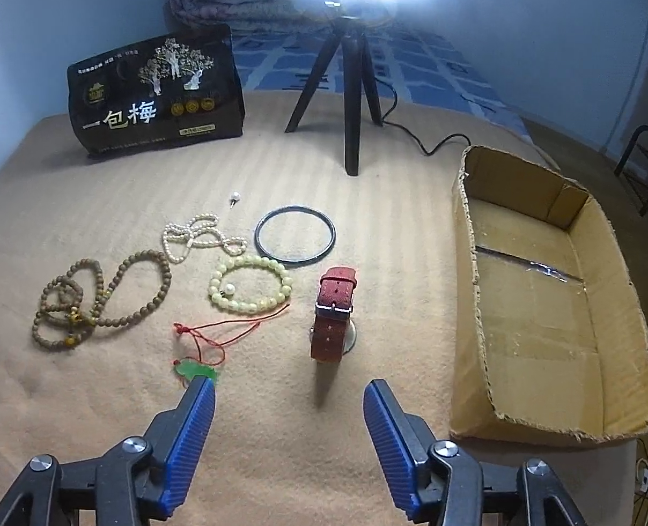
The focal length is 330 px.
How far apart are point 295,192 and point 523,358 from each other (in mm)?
257

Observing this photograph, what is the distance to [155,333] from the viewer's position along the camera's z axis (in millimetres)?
219

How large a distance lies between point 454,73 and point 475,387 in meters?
0.856

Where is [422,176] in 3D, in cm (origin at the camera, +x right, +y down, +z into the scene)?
(11.4, -10.0, 36.0)

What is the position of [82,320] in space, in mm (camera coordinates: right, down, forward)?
(-195, 43, 213)

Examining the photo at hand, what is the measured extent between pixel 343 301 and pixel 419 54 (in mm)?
944

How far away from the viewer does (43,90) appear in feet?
1.504

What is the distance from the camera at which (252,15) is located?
83.8 centimetres

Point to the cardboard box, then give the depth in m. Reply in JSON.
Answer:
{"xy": [551, 299], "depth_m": 0.252}

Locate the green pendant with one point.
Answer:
(194, 370)

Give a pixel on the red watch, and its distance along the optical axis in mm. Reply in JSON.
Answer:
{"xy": [334, 320], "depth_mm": 182}

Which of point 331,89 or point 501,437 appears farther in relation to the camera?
point 331,89

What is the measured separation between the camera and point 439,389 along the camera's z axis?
20.6 cm

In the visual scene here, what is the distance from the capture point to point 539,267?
0.895 feet

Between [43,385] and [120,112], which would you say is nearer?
[43,385]

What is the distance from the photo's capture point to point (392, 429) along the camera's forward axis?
0.283 ft

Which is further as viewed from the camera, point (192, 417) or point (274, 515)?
point (274, 515)

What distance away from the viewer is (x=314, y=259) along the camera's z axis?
27.1 centimetres

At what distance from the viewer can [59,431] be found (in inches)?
6.31

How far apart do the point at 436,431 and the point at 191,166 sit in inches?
14.31
